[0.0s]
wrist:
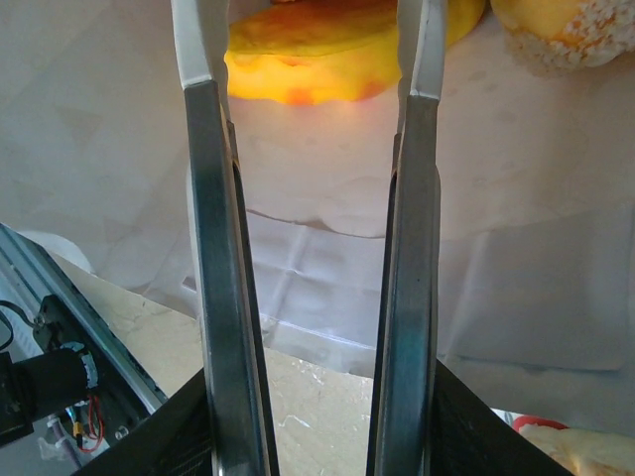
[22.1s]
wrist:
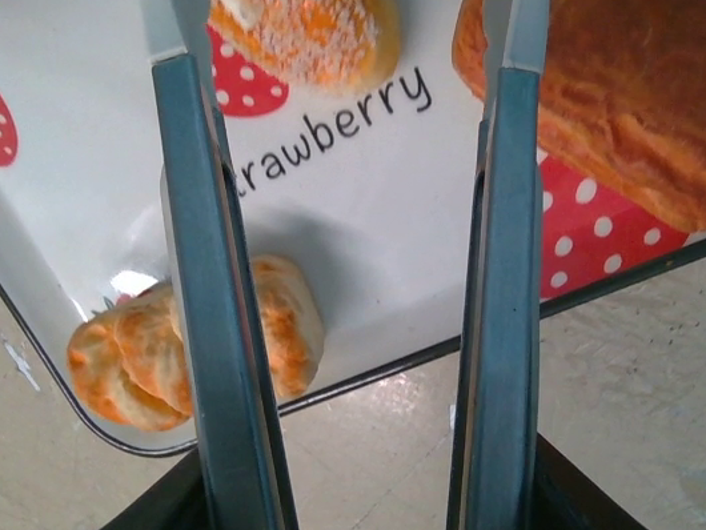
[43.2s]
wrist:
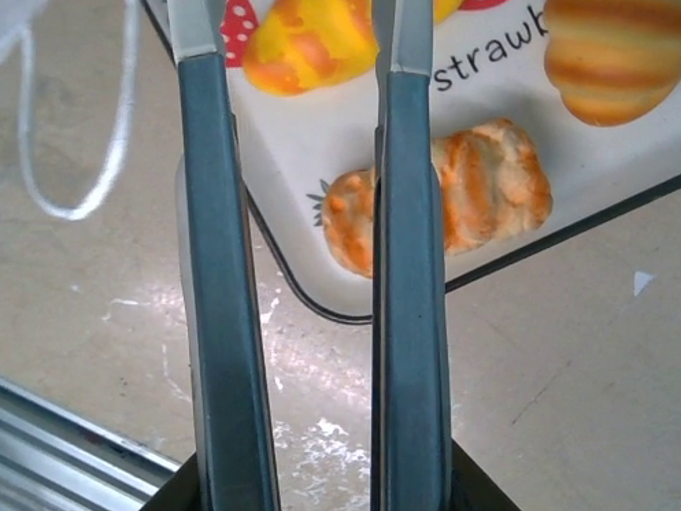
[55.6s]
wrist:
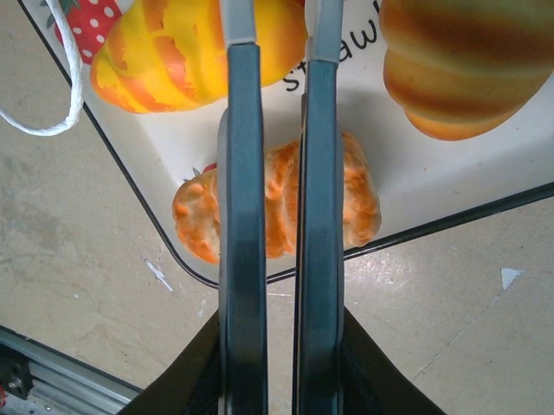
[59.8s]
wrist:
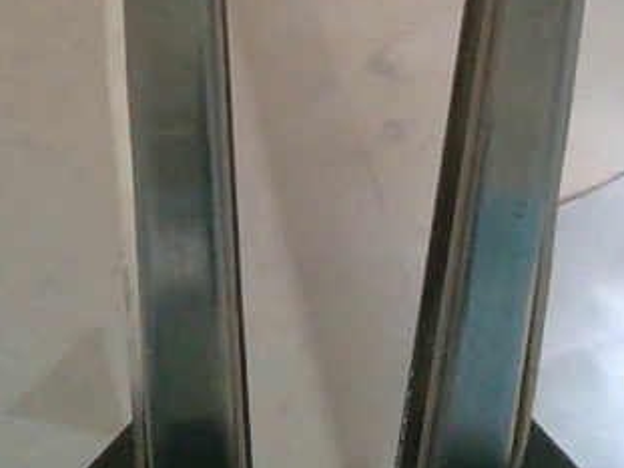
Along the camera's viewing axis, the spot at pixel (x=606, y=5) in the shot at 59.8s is 152 mm out.
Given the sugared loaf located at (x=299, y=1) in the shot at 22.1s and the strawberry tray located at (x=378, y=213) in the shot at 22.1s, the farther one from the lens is the strawberry tray.
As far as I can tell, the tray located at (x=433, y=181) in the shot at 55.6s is 180 mm from the camera.
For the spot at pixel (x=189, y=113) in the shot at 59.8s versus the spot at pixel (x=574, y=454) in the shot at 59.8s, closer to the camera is the spot at pixel (x=189, y=113) in the shot at 59.8s.
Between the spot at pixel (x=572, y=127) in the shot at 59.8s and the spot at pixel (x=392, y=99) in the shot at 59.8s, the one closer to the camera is the spot at pixel (x=572, y=127) in the shot at 59.8s.
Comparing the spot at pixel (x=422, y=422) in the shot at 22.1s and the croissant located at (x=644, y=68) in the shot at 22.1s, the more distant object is the spot at pixel (x=422, y=422) in the shot at 22.1s.
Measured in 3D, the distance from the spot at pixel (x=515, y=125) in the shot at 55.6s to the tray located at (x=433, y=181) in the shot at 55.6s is 44 mm.
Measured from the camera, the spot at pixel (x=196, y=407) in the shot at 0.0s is 75 mm away.
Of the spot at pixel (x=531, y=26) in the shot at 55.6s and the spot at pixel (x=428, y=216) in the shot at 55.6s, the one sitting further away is the spot at pixel (x=428, y=216) in the shot at 55.6s.
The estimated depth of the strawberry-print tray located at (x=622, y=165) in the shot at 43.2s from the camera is 285 mm.
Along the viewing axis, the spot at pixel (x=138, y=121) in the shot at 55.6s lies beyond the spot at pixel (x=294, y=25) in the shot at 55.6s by 71 mm.
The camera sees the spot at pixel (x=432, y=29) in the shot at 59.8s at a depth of 187 mm.
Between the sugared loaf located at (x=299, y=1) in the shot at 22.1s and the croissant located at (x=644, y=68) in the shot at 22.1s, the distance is 106 mm.
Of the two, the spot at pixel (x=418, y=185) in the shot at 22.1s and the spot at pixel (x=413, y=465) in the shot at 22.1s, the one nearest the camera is the spot at pixel (x=418, y=185) in the shot at 22.1s.
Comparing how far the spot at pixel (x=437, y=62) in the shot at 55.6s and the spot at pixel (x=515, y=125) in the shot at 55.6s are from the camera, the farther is the spot at pixel (x=515, y=125) in the shot at 55.6s.
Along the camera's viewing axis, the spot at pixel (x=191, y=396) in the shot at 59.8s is 75 mm out.
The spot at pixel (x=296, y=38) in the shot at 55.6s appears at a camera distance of 157 mm.
